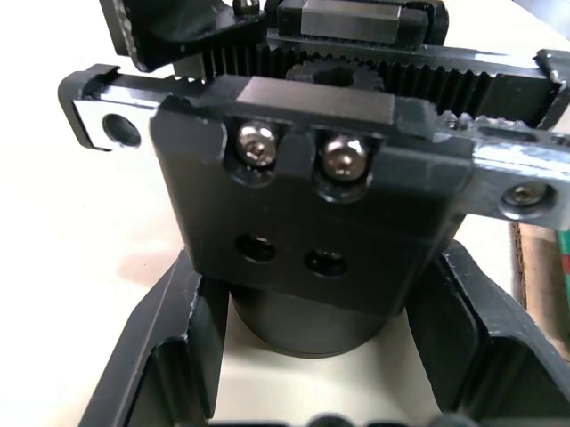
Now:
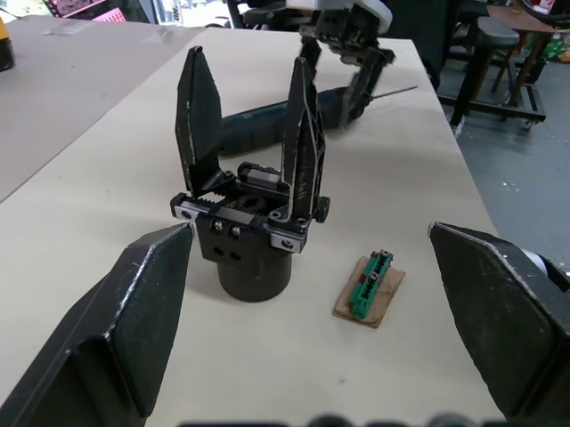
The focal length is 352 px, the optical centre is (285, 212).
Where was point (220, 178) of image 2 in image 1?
[220, 16]
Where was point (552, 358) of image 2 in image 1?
on the gripper
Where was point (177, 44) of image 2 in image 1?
out of view
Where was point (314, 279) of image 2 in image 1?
hidden
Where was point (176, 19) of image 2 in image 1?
out of view
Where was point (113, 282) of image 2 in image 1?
on the gripper
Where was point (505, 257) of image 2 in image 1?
on the gripper
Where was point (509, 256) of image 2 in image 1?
on the gripper
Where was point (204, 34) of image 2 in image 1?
out of view
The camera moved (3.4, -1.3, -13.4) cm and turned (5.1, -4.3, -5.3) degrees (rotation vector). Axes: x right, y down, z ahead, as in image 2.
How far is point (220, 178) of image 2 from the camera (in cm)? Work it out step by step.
Same point in image 1: (220, 16)
Lens distortion: small
Without the rotation = (220, 16) rotated by (-5.1, 4.3, 5.3) degrees = (265, 53)
Shift in y = 53 - 178 = -125 px
Pixels from centre = 53 - 212 = -159 px
Depth = (focal length * move down - pixels from centre * move ahead) / shift = (352 * (-1.3) - (-159) * (-13.4)) / (-125) = (-457.6 - 2130.6) / (-125) = -2588.2 / (-125) = 20.7 cm
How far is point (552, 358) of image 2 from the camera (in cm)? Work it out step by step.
Same point in image 1: it moves with the camera, so can't triangulate
Depth ≈ 6.0 cm
